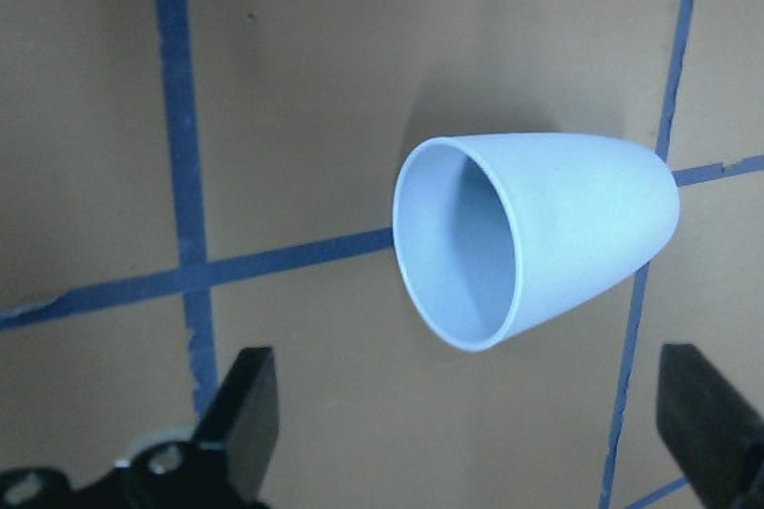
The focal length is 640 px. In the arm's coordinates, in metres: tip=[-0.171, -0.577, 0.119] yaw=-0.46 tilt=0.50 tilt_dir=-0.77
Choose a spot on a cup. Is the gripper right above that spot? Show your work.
Cup: pixel (523, 224)
Going straight down, the gripper lands at: (323, 215)
Error right in the image: about 0.045 m
Error up in the image: about 0.013 m
Image right, in the arm's axes = (cos(yaw), sin(yaw)) = (cos(-0.46), sin(-0.46)) = (0.896, -0.444)
Image up, in the arm's axes = (-sin(yaw), cos(yaw)) = (0.444, 0.896)
Move = error right * image right + error up * image up = 0.045 * (0.896, -0.444) + 0.013 * (0.444, 0.896) = (0.046, -0.008) m
New position = tip + move = (-0.171, -0.577) + (0.046, -0.008) = (-0.125, -0.585) m
Length of the move = sqrt(0.046^2 + (-0.008)^2) = 0.047 m
Lined up (within 0.02 m)? 0.047 >= 0.02, so no
